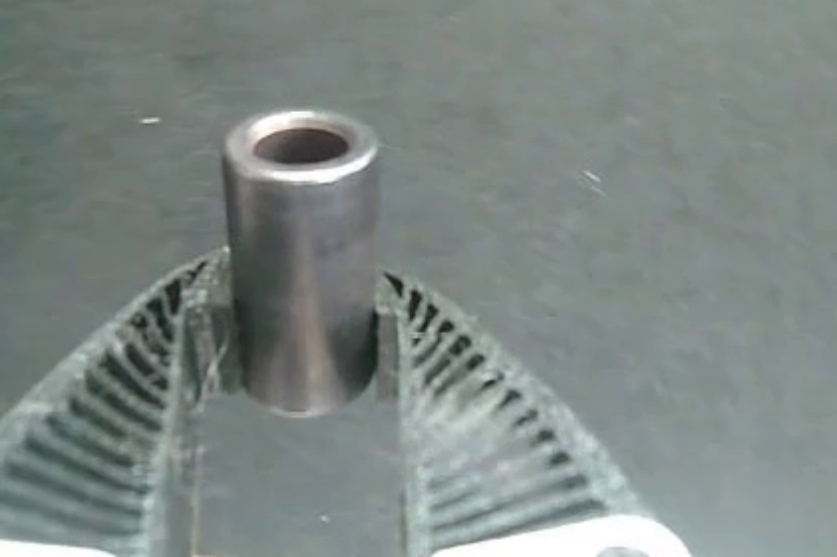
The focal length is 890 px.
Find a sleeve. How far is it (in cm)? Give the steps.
Position in the image: (301, 255)
Edges: (299, 416), (302, 110)
Apparent span = sqrt((302 - 299)^2 + (416 - 110)^2) = 306 px
Physical span ≈ 4.2 cm
Distance from the camera = focal length * physical span / apparent span = 890 * 4.2 / 306 = 12.2 cm
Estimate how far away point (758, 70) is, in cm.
25.7
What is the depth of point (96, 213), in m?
0.216
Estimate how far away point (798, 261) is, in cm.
24.8
